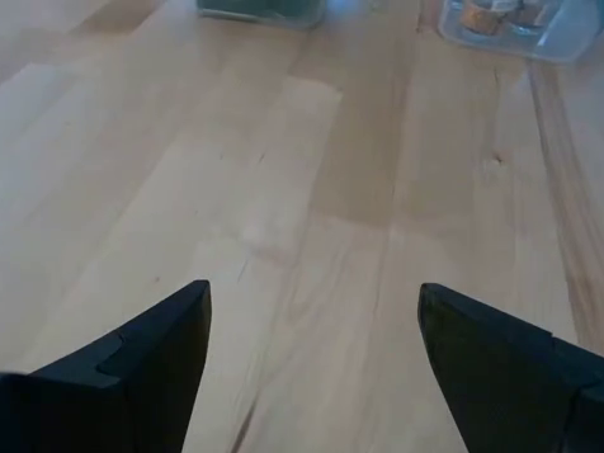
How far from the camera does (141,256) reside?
0.658ft

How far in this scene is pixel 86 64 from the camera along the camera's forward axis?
30.0cm

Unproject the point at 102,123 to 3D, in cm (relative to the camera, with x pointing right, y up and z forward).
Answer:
(-13.1, 6.7, 25.9)

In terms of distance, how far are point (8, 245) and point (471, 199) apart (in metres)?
0.26

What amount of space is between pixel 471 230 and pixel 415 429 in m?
0.12

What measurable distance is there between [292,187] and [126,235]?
3.82 inches

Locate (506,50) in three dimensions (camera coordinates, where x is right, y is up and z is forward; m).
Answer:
(0.177, 0.153, 0.371)

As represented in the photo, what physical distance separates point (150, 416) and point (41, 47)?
350mm

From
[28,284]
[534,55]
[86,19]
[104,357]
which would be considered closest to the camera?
[104,357]

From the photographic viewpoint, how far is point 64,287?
184mm

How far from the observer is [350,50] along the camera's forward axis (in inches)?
13.93

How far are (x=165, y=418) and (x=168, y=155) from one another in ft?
0.66

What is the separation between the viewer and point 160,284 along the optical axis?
19.2 centimetres

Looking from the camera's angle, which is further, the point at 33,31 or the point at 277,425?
the point at 33,31

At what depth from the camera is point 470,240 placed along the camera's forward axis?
0.767 feet

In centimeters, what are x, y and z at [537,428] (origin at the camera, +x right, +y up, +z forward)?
(3.7, -3.2, 6.7)

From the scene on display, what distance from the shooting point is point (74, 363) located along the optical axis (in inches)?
2.35

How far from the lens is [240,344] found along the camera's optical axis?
17.9 cm

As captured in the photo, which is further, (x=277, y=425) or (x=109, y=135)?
(x=109, y=135)

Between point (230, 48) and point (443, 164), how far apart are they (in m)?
0.19

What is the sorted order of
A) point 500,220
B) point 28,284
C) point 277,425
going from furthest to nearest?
point 500,220 → point 28,284 → point 277,425

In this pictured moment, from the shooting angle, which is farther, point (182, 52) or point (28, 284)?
point (182, 52)

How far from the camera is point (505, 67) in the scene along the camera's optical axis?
1.190 feet
